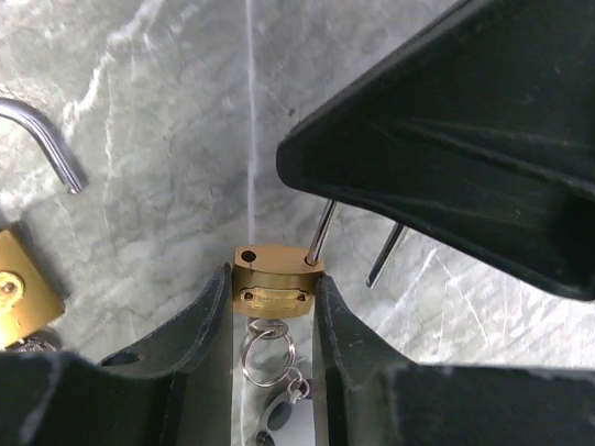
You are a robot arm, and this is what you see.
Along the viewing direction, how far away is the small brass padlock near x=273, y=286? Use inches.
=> 5.5in or so.
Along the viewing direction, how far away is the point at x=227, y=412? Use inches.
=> 4.1in or so.
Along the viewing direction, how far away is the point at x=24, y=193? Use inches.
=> 5.1in or so.
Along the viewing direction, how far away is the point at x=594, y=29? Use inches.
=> 2.8in or so.
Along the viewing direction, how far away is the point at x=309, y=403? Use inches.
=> 6.9in or so.
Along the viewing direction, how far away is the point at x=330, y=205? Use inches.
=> 6.0in or so.
